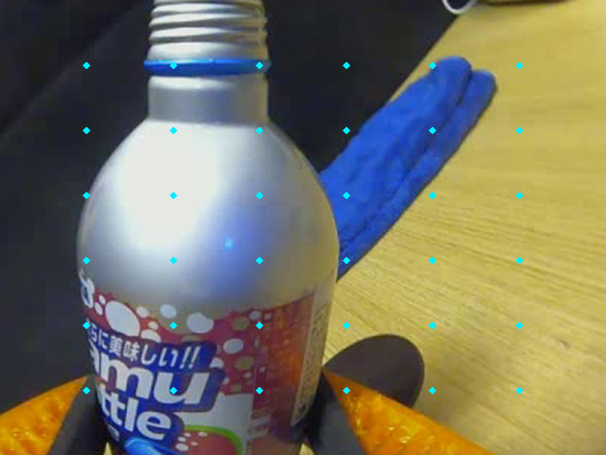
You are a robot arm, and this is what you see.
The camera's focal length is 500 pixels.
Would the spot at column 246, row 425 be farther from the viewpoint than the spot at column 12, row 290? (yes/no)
No.
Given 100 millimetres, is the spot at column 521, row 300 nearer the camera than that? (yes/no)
No.
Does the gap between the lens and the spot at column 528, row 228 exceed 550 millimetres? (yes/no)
No.
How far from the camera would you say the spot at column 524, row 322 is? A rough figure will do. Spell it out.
Two hundred fourteen millimetres.
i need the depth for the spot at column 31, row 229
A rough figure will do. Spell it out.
Four hundred thirty millimetres.
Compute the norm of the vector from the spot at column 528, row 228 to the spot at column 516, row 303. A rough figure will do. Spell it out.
Fifty-four millimetres.
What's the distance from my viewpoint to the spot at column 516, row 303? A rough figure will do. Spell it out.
Two hundred twenty-seven millimetres.
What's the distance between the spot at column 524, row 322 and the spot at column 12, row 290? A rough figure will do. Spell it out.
Four hundred fifty-nine millimetres.
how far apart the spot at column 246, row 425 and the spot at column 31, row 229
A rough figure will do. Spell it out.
Four hundred sixteen millimetres.
